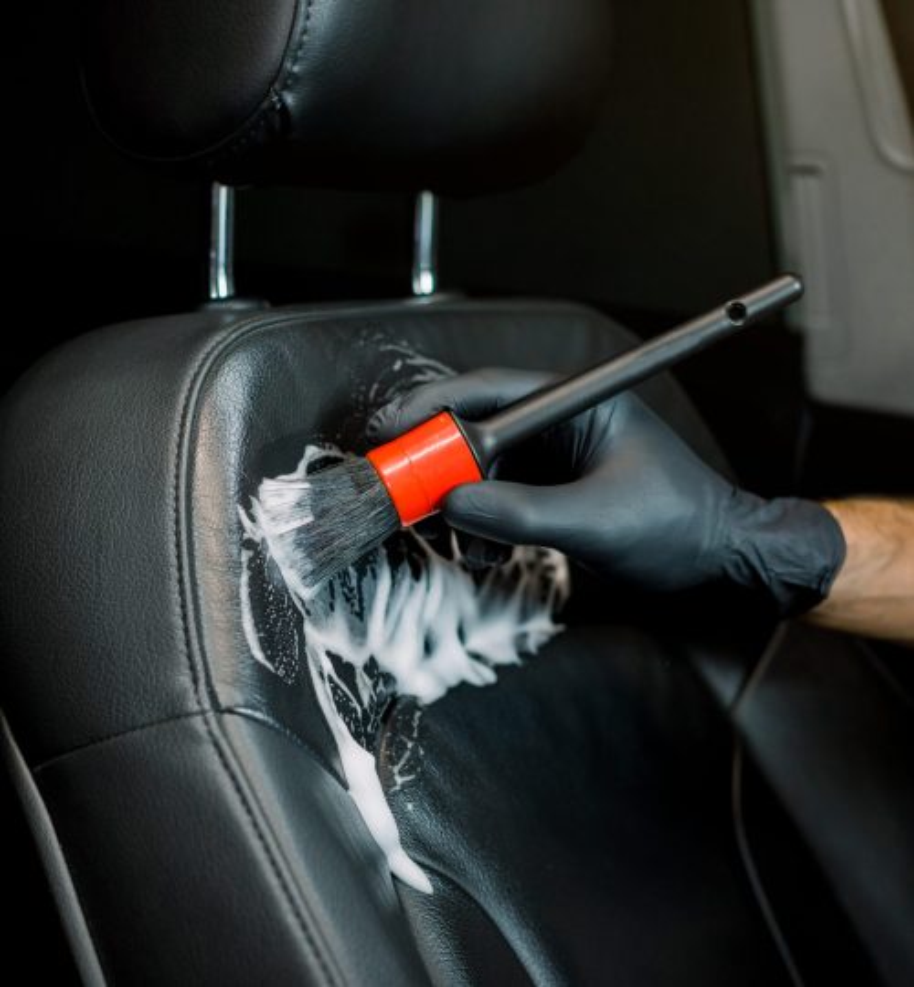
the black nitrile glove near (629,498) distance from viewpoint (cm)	63.7
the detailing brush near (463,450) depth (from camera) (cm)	57.9
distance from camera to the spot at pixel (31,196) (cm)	93.6
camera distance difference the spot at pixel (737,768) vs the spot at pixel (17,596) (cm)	20.4
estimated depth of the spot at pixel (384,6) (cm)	58.7
